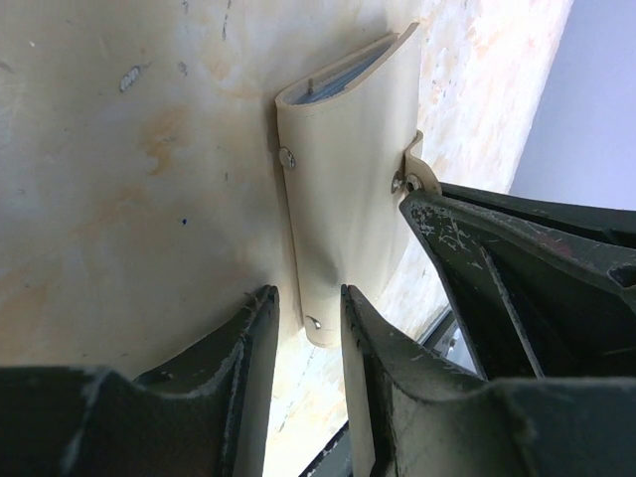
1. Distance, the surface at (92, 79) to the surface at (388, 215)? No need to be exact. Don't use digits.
Five inches
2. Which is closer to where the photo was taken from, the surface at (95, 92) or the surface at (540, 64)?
The surface at (95, 92)
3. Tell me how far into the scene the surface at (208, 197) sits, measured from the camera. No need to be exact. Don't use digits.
Four inches
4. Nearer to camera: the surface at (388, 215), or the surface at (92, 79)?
The surface at (92, 79)
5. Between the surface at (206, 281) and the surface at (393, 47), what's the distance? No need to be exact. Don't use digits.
Four inches
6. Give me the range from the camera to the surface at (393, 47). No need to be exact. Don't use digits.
Five inches
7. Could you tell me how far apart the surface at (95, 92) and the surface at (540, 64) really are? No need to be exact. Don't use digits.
Eighteen inches
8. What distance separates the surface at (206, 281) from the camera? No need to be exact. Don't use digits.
Five inches
